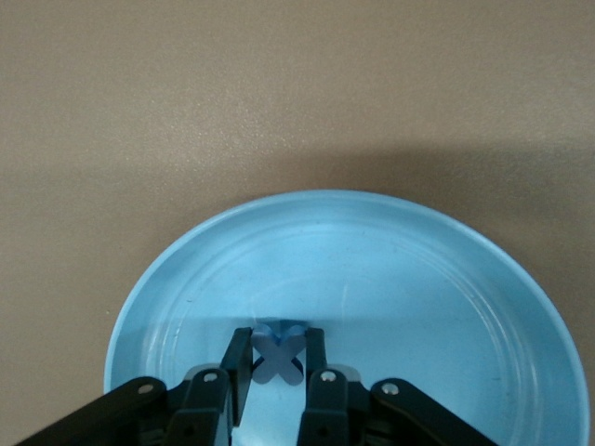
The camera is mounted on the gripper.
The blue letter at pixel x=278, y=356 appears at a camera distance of 6 in.
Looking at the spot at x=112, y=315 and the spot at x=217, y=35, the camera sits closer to the spot at x=217, y=35.
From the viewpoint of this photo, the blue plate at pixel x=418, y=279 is 6 in away.
